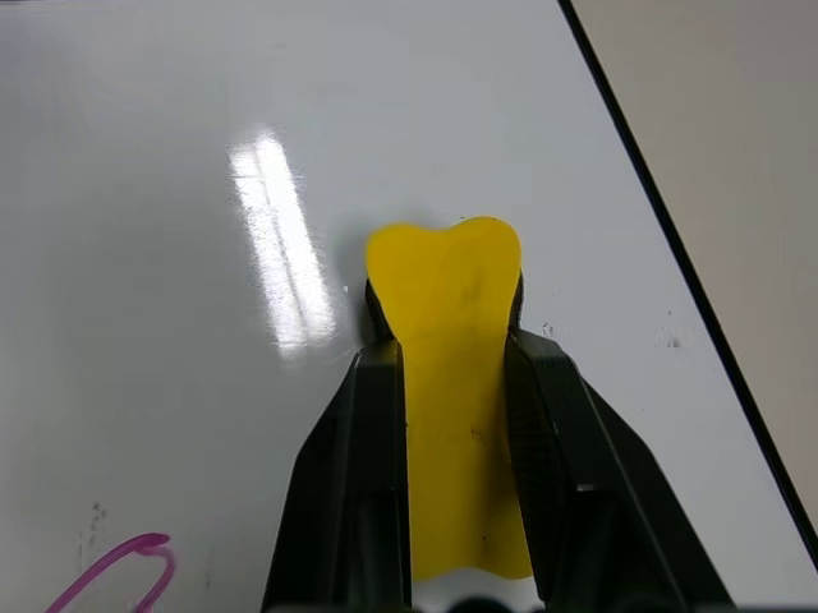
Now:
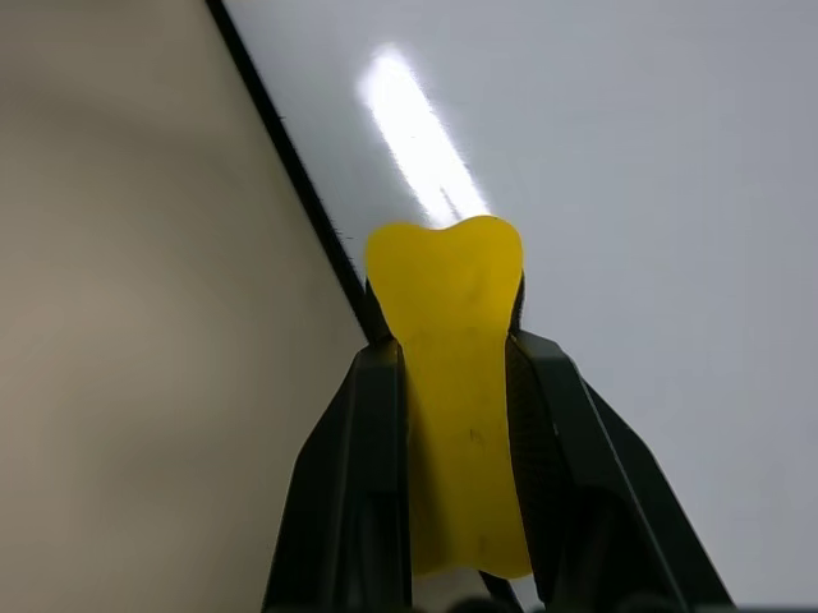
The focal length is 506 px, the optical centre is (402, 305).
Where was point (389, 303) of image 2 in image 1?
moved
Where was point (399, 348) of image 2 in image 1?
on the gripper
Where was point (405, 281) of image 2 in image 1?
moved
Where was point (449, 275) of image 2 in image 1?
moved
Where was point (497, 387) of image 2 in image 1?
moved
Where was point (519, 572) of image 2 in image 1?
on the gripper
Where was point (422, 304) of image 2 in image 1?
moved
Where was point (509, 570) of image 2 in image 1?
on the gripper
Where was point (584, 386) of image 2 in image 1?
on the gripper
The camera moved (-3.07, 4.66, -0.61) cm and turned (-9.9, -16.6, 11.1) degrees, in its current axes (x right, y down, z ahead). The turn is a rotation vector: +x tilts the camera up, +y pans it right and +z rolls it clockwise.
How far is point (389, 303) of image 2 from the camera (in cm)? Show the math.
Same point in image 1: it moved, so can't triangulate
Depth by eye ≈ 9.6 cm
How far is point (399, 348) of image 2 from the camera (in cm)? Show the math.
Same point in image 1: it moves with the camera, so can't triangulate
Depth by eye ≈ 8.9 cm
